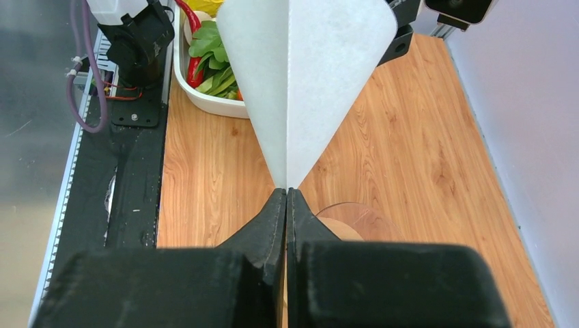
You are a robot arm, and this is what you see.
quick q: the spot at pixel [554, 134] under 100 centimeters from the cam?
yes
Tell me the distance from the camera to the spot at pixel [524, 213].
62.4 centimeters
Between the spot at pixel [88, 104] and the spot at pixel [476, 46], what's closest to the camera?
the spot at pixel [88, 104]
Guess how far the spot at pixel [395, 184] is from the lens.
57.6 centimeters
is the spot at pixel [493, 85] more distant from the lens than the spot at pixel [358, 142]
yes
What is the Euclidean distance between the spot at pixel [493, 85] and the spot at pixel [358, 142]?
40.1 centimeters
